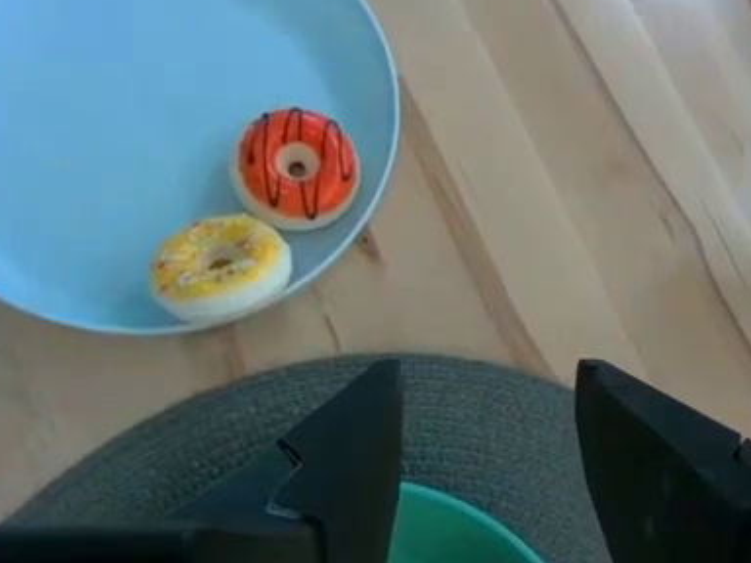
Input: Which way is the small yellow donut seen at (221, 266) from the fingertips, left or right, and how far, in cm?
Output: 8.6 cm to the left.
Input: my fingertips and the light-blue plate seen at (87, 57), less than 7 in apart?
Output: Nope.
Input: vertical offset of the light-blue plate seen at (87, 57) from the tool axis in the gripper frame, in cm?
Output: 5.3 cm up.
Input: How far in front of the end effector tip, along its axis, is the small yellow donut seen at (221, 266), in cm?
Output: 10.9 cm.
